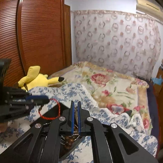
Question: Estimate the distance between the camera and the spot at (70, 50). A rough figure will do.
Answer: 2082 millimeters

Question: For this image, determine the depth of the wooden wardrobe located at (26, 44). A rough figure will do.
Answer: 613 millimeters

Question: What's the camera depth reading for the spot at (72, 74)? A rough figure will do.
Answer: 1056 millimeters

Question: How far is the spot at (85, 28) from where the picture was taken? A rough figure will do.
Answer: 1685 millimeters

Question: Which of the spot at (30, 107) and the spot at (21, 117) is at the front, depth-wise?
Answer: The spot at (21, 117)

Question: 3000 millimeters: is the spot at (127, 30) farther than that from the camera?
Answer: No

